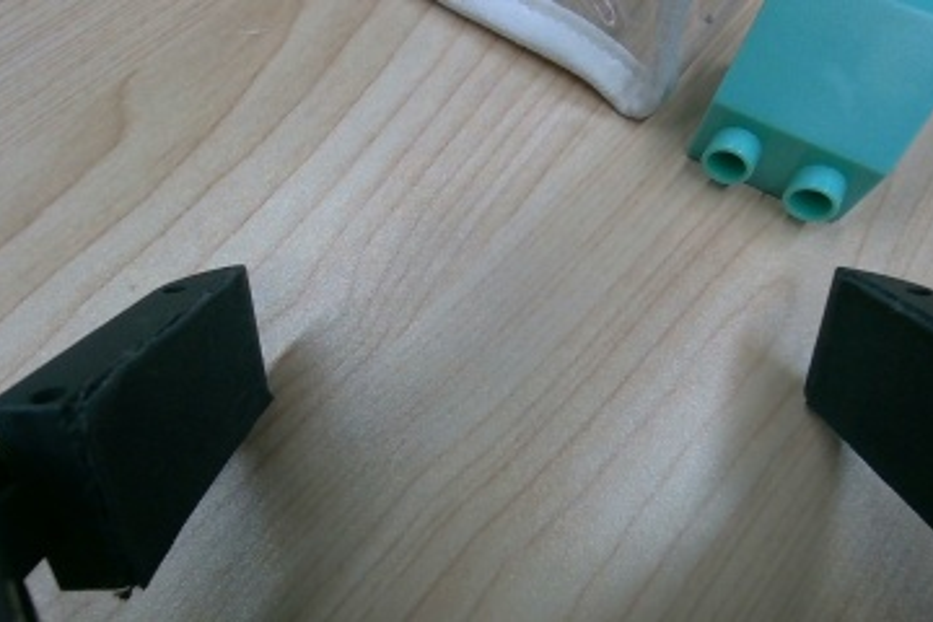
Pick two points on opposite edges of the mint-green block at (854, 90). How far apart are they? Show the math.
Actual size ≈ 3.1 cm
Edges: (750, 35), (919, 125)
Size in pixels = √((919 - 750)² + (125 - 35)²) = 191 px
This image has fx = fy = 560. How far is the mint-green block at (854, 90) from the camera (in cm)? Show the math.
Depth = focal length · actual size / size in pixels = 560 · 3.1 / 191 = 9.1 cm
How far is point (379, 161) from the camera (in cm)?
11.2
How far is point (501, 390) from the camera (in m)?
0.095
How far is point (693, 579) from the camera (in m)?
0.085
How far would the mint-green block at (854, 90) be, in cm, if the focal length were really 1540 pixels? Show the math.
Depth = focal length · actual size / size in pixels = 1540 · 3.1 / 191 = 25.0 cm
